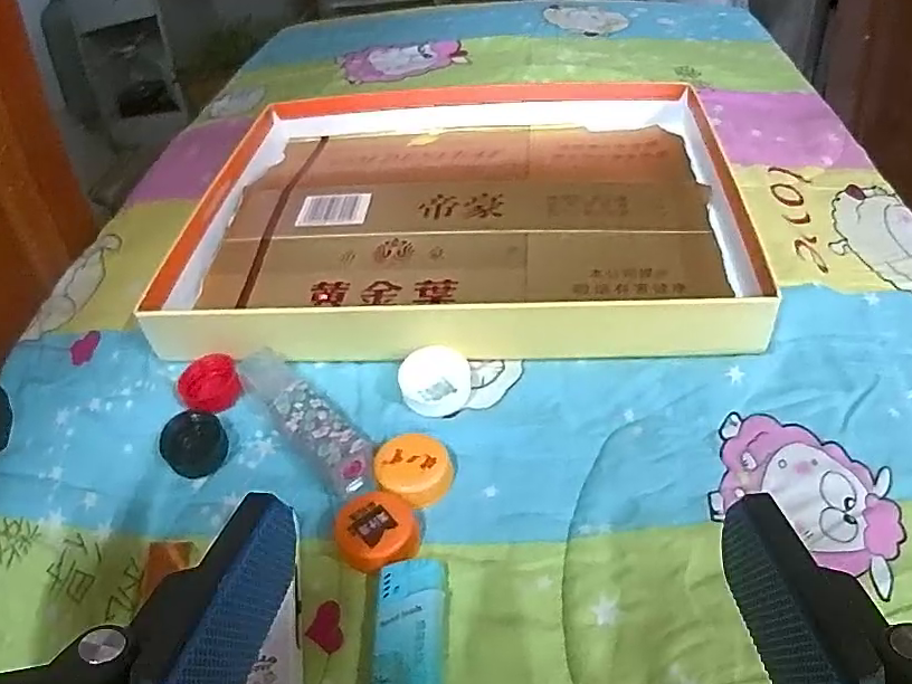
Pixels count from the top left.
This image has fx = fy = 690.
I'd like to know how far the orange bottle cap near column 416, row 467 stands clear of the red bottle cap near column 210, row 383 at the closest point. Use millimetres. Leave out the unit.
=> 81
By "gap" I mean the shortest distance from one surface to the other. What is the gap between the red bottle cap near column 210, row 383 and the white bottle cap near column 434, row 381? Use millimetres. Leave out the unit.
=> 76
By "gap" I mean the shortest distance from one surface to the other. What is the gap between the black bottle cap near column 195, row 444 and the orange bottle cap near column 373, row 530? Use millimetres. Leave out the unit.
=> 65
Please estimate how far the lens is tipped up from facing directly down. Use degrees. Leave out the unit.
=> 46
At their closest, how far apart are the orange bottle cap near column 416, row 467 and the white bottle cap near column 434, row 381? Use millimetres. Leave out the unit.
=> 21
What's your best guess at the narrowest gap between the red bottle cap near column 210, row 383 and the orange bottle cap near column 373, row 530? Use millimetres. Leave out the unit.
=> 86
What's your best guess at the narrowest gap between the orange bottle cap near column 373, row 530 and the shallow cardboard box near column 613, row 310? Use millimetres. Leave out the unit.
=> 74
